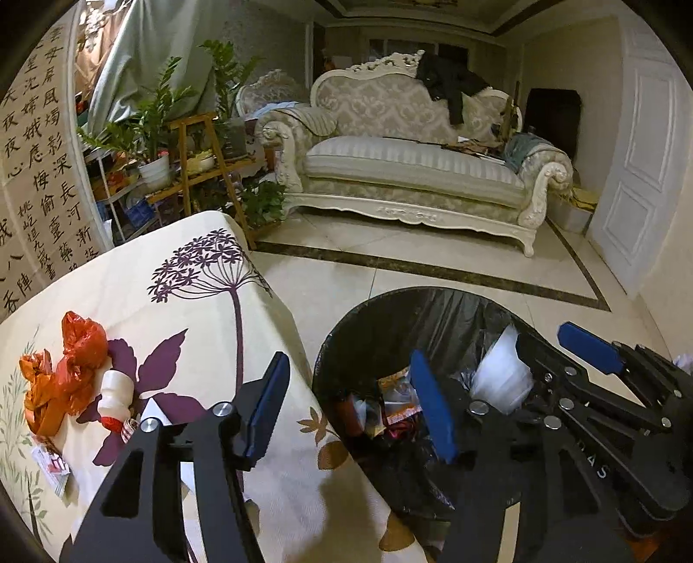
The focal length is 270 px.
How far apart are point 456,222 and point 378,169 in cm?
53.6

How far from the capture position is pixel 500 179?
1.154 meters

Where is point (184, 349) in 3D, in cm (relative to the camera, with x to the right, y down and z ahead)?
(-12.1, 4.3, 16.4)

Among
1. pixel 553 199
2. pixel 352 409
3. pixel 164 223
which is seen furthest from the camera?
pixel 553 199

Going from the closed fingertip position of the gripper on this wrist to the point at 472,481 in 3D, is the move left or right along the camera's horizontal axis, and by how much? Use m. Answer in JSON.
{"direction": "right", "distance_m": 0.031}

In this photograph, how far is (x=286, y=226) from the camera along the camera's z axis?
60.71 inches

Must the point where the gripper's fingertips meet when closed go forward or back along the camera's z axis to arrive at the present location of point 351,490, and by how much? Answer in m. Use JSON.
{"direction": "back", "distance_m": 0.026}

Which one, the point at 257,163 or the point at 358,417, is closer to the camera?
the point at 358,417

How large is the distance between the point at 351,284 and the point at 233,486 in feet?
3.718

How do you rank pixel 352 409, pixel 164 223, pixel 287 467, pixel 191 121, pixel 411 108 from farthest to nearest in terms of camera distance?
1. pixel 411 108
2. pixel 164 223
3. pixel 191 121
4. pixel 352 409
5. pixel 287 467

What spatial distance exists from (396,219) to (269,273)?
84.5 centimetres

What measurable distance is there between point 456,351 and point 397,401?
100 millimetres

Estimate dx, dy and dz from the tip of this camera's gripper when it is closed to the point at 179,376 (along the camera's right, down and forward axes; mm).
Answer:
(-117, 24, 17)

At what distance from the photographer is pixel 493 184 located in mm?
1171

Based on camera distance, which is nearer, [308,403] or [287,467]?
[287,467]

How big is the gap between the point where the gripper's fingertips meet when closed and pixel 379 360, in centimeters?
20.8

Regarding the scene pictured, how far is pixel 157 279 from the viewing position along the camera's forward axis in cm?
22.3

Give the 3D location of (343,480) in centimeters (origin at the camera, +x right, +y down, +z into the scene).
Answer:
(-0.3, 9.5, 10.9)

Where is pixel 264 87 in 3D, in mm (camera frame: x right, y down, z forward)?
(-1016, -2427, 2354)

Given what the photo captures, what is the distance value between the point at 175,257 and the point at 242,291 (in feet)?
0.397

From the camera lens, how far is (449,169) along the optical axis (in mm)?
1203

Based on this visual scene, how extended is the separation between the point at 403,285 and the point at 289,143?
99.5 cm

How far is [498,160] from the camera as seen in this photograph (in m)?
1.223

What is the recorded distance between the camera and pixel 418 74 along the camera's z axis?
139.1 centimetres

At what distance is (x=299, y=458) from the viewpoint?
11.6cm

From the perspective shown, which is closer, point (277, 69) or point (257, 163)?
point (257, 163)

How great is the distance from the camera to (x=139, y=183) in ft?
2.692
